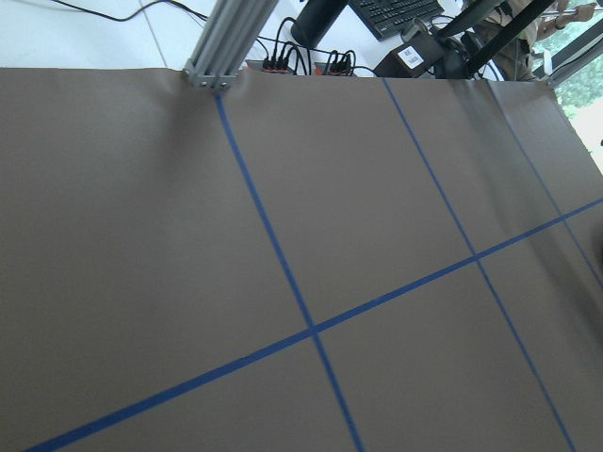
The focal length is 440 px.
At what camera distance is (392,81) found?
2.936 feet

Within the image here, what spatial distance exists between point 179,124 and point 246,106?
0.12m

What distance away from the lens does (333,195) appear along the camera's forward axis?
0.67m

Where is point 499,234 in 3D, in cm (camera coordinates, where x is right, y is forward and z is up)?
(39.3, 86.6, -1.2)

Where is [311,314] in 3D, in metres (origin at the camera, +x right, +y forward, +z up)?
(0.013, 0.558, -0.110)

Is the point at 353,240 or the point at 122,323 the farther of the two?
the point at 353,240

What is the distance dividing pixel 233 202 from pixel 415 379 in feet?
1.13

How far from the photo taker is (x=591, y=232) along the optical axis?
3.581 feet

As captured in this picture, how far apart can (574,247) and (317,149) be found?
704mm

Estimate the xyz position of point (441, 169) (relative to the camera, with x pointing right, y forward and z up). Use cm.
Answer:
(27.3, 85.4, 11.5)

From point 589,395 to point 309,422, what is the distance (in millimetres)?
608

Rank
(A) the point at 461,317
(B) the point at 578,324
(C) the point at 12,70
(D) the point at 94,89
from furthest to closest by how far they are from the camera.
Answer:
(B) the point at 578,324
(A) the point at 461,317
(D) the point at 94,89
(C) the point at 12,70

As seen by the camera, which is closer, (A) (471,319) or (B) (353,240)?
(B) (353,240)

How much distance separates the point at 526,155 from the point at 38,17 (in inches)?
41.23

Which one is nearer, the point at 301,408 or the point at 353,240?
the point at 301,408

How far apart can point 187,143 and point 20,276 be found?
0.824ft

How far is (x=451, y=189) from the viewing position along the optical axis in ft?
2.77

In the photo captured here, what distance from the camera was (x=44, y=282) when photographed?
0.41 meters

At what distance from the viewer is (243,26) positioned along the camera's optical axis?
54.1cm

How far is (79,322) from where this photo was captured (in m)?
0.42

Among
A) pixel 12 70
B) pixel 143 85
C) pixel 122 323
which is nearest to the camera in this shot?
pixel 122 323

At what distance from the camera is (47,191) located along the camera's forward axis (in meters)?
0.45

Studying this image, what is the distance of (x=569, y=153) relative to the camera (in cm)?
122.4
